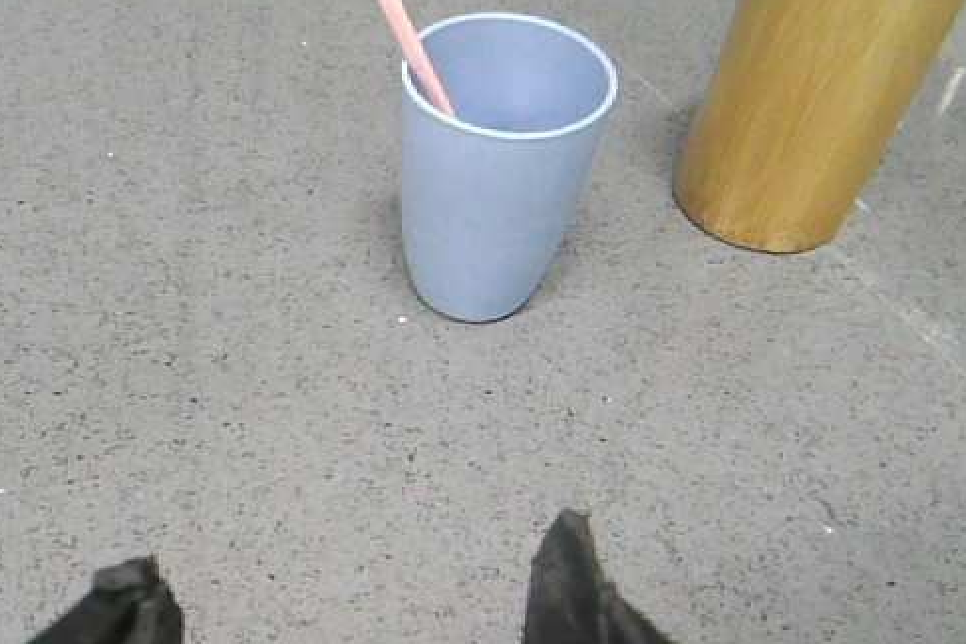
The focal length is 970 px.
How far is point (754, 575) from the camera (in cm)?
34.8
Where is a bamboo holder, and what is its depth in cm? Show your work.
Position in the image: (827, 58)
Endpoints: (724, 45), (892, 132)
Size in pixels = sqrt((892 - 724)^2 + (132 - 45)^2) = 189 px
Physical size: about 7.8 cm
Depth = focal length * physical size / size in pixels = 970 * 7.8 / 189 = 40.0 cm
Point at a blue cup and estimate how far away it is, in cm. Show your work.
Position in the image: (491, 177)
Endpoints: (402, 133), (576, 196)
Size in pixels = sqrt((576 - 402)^2 + (196 - 133)^2) = 185 px
Physical size: about 6.9 cm
Depth = focal length * physical size / size in pixels = 970 * 6.9 / 185 = 36.2 cm
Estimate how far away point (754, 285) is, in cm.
44.2
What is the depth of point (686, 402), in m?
0.397
